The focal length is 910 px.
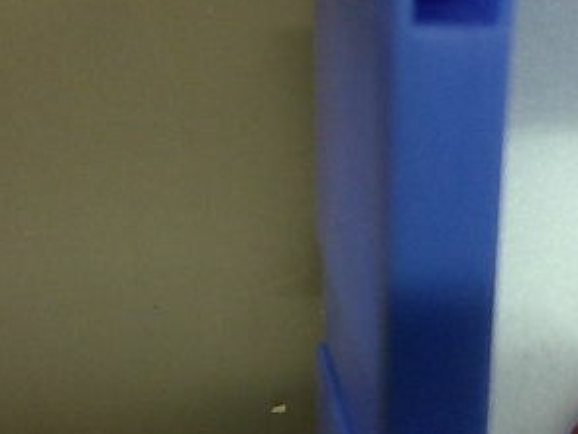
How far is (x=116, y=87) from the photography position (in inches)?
11.62

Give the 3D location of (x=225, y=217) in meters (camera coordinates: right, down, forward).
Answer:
(-0.022, 0.000, 0.313)

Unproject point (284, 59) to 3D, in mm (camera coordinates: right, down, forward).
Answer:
(-2, -52, 297)

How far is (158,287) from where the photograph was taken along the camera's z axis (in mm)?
320

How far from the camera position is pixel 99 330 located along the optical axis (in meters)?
0.323

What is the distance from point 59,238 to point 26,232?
1.1 cm

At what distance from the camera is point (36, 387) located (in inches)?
12.91

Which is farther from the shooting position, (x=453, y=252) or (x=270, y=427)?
(x=270, y=427)

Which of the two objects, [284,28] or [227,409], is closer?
[284,28]

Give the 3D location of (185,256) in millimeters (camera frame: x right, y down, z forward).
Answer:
(-35, 13, 317)

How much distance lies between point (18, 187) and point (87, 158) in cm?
2.4

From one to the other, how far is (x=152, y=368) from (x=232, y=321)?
0.033 metres

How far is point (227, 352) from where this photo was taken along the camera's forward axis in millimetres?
331

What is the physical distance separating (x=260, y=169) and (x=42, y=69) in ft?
0.252

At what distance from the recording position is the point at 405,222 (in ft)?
0.324

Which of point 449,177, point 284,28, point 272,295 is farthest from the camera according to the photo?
point 272,295

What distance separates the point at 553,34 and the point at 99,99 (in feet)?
0.494

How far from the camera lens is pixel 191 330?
12.85 inches

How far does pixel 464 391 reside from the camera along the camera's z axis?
0.351 ft

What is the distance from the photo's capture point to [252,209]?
0.313 metres

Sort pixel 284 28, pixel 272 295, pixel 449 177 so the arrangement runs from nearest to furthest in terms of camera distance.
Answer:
pixel 449 177
pixel 284 28
pixel 272 295

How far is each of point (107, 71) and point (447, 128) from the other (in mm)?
215

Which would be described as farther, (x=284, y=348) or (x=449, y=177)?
(x=284, y=348)
